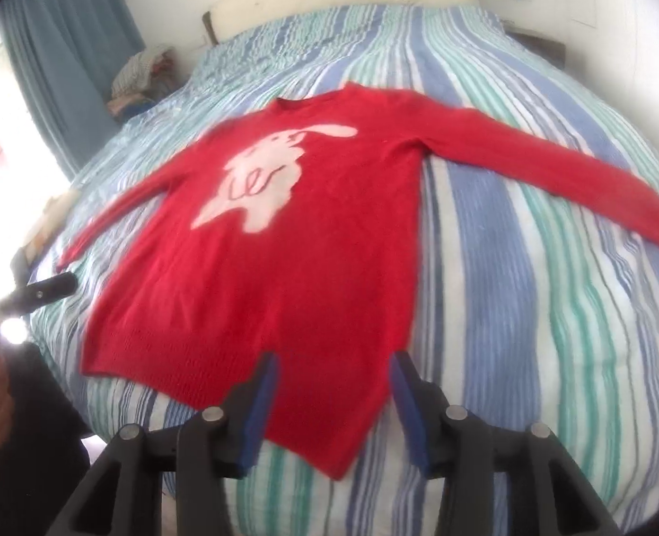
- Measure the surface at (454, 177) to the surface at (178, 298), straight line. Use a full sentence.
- Going straight from the surface at (454, 177) to the surface at (178, 298) covers 27.3cm.
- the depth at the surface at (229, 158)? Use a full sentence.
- The camera sees the surface at (229, 158) at a depth of 38.6cm.
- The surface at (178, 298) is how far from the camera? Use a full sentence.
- The surface at (178, 298) has a depth from the camera of 23.2cm.
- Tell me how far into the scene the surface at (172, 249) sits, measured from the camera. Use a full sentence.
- In this image, the depth of the surface at (172, 249) is roughly 28.3cm.
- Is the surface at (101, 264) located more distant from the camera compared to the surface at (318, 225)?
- yes
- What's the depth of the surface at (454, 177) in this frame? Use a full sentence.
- Relative to the camera, the surface at (454, 177) sits at a depth of 24.6cm.
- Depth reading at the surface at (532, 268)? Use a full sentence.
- The photo places the surface at (532, 268) at a depth of 17.1cm.
